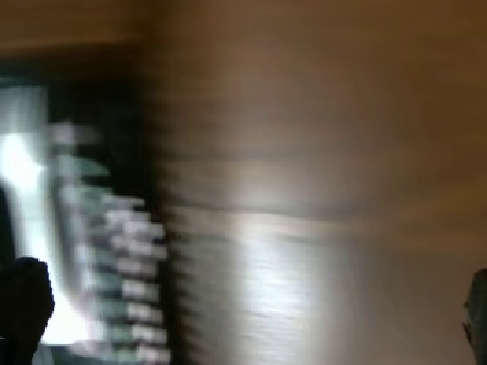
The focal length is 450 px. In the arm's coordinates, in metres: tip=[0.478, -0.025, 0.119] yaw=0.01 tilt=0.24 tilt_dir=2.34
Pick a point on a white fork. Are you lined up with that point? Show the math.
White fork: at (14, 122)
Where the gripper would land: (301, 142)
Gap right in the picture ≈ -0.157 m
Gap up in the picture ≈ 0.003 m
Picture right, in the arm's axes = (cos(yaw), sin(yaw)) = (cos(0.01), sin(0.01)) = (1.000, 0.010)
Picture up, in the arm's axes = (-sin(yaw), cos(yaw)) = (-0.010, 1.000)
Move = gap right * picture right + gap up * picture up = -0.157 * (1.000, 0.010) + 0.003 * (-0.010, 1.000) = (-0.157, 0.001) m
Goal = tip + move = (0.478, -0.025) + (-0.157, 0.001) = (0.321, -0.024) m
Distance to move = sqrt((-0.157)^2 + 0.001^2) = 0.157 m
Lined up (within 0.02 m)? 0.157 >= 0.02, so no
